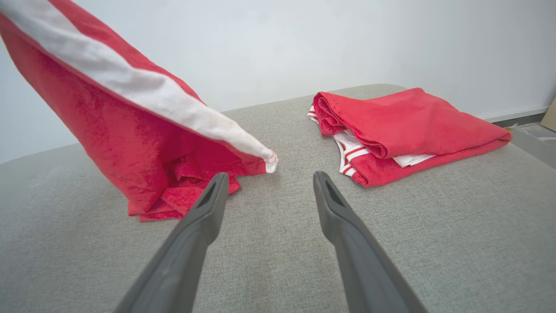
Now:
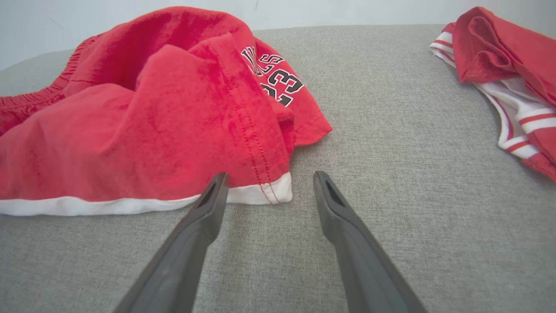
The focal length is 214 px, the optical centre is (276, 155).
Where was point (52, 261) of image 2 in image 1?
out of view
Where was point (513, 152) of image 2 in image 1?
[346, 173]
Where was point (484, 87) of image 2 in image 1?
[335, 137]
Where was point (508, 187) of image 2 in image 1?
[343, 195]
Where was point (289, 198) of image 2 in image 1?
hidden
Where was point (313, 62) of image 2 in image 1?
hidden
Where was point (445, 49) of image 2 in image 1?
[315, 116]
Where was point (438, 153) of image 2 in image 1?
[303, 184]
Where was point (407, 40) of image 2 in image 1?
[297, 111]
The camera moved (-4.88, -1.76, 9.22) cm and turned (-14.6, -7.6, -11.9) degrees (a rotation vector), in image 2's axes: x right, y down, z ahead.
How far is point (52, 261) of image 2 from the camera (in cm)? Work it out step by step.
Same point in image 1: out of view, so can't triangulate
Depth by eye ≈ 12.6 cm
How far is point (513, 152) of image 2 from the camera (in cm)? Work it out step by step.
Same point in image 1: (346, 173)
Lens distortion: too large to triangulate
Depth by eye ≈ 13.3 cm
